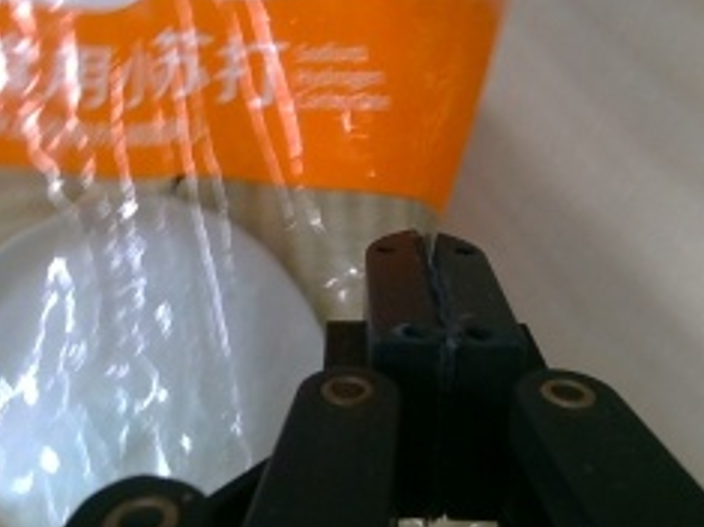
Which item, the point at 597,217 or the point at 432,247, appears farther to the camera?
the point at 597,217

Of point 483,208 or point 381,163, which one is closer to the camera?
point 381,163

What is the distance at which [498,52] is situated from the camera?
158mm

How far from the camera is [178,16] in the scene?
4.18 inches

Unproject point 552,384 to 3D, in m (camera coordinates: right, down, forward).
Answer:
(0.022, 0.013, 0.073)

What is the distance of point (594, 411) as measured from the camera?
6.8 centimetres

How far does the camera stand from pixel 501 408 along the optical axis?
3.06 inches

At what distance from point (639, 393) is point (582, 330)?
1.7 cm

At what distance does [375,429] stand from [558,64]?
0.119 m

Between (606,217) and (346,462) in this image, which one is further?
(606,217)

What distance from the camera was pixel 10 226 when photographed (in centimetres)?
11.1

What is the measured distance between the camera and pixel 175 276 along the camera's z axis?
0.106 meters

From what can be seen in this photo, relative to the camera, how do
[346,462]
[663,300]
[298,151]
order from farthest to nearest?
[663,300], [298,151], [346,462]

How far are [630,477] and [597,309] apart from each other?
91 mm

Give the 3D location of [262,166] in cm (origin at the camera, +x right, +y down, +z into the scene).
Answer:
(-1.5, -1.6, 10.7)

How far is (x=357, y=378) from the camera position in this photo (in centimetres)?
7.5

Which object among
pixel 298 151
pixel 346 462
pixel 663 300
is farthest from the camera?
pixel 663 300

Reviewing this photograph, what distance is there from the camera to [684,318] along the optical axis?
0.140 m

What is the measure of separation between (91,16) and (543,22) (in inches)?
4.10

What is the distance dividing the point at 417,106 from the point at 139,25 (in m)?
0.049

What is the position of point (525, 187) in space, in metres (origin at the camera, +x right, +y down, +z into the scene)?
(0.041, -0.018, 0.151)

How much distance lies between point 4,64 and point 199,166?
3.9 centimetres

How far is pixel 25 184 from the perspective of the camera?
0.112m
